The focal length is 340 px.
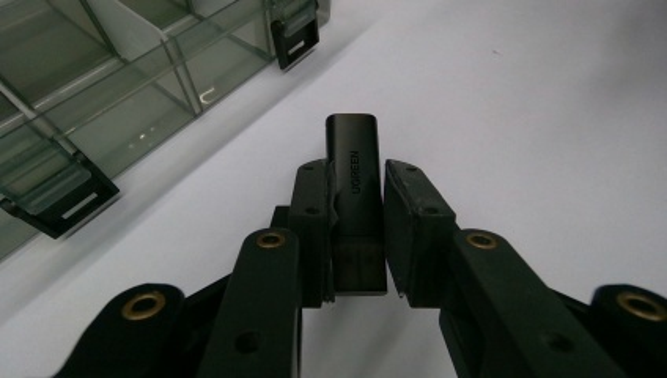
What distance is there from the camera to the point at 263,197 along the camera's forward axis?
137 mm

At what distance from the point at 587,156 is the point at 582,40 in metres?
0.09

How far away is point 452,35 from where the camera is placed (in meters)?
0.19

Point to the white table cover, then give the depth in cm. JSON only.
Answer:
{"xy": [535, 118], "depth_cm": 16.3}

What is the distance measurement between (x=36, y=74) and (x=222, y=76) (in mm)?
86

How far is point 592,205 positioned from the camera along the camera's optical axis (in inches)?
5.52

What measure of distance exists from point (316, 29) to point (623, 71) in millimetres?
165

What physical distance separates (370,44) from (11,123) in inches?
6.79

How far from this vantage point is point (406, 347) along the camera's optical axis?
11.1cm

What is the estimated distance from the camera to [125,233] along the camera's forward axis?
128 mm

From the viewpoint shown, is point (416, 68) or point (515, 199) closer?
point (515, 199)

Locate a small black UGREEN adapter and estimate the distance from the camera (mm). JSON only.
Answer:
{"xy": [354, 169], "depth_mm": 101}

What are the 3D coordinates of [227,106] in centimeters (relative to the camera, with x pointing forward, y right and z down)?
(16.1, -5.0, -3.9)

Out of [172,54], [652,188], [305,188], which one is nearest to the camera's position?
[305,188]

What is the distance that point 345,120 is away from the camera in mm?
106

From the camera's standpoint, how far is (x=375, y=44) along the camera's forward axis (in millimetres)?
186

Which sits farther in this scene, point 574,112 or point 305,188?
point 574,112

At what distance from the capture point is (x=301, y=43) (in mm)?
168

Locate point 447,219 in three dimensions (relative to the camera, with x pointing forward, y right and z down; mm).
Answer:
(74, 25, 7)
